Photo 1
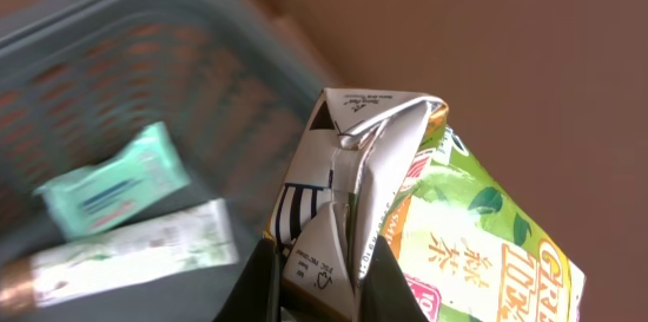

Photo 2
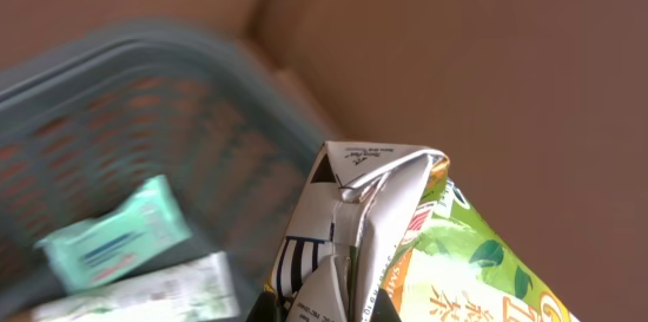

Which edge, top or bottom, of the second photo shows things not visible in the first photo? top
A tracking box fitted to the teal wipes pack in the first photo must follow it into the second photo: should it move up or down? down
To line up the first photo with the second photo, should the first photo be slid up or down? down
